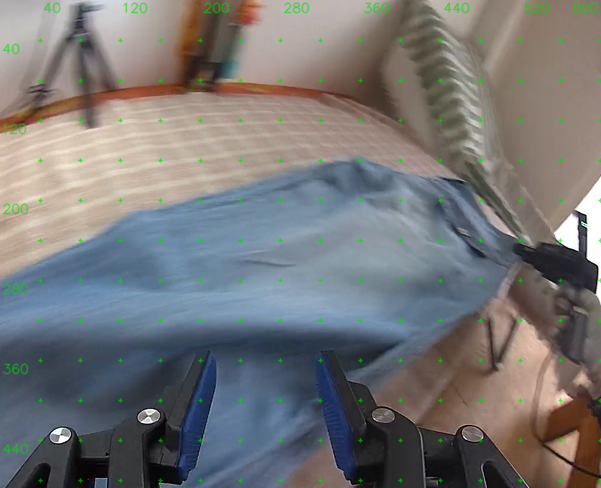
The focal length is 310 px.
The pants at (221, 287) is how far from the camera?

About 23 cm from the camera.

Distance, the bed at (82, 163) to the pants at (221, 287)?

It's about 25 cm.

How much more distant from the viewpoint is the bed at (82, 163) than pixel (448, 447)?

by 23 cm

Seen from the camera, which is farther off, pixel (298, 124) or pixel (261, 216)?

The more distant is pixel (298, 124).

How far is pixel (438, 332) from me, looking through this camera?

28 cm.

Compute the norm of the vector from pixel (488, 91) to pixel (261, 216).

About 126 cm apart.

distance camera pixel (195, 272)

Looks like 24 cm.

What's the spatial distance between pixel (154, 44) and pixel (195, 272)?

My estimate is 49 cm.

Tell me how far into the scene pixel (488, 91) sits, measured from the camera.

Roughly 100 cm.

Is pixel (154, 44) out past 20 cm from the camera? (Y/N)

Y.

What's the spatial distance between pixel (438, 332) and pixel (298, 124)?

Close to 43 cm.

